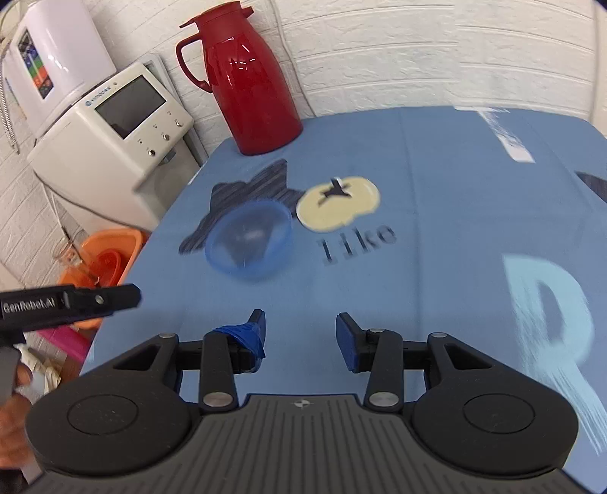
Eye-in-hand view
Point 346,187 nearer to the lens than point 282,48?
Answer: yes
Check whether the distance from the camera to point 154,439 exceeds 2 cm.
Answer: yes
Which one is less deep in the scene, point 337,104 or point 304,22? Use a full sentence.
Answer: Depth-wise, of point 337,104 and point 304,22, the nearer is point 304,22.
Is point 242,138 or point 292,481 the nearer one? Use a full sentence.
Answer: From the camera's viewpoint, the closer of point 242,138 and point 292,481 is point 292,481.
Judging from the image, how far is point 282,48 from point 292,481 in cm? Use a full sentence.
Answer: Point 282,48 and point 292,481 are 59.7 cm apart.
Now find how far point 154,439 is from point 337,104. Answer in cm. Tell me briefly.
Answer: Straight-line distance, point 337,104 to point 154,439: 59.7 cm.
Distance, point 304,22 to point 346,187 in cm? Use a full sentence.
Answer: Point 304,22 and point 346,187 sit about 34.1 cm from each other.
